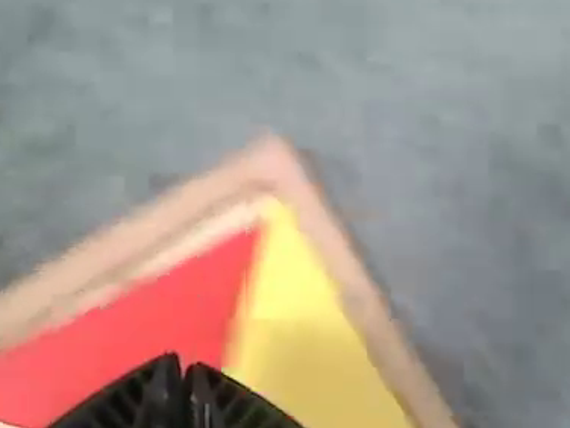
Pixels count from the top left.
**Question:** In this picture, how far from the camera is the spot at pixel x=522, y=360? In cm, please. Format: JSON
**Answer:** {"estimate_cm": 20.8}

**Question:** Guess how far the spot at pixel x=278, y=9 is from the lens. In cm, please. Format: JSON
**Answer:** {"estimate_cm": 20.5}

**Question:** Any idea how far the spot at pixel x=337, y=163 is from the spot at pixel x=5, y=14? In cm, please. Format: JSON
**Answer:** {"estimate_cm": 10.1}

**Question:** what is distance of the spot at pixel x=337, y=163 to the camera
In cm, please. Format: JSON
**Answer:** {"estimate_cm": 20.3}

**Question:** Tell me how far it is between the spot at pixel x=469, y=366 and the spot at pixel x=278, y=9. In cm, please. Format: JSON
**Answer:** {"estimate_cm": 11.7}

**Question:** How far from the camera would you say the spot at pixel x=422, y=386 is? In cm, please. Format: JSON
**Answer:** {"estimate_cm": 19.2}

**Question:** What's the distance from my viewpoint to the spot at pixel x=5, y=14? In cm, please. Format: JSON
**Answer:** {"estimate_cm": 18.7}

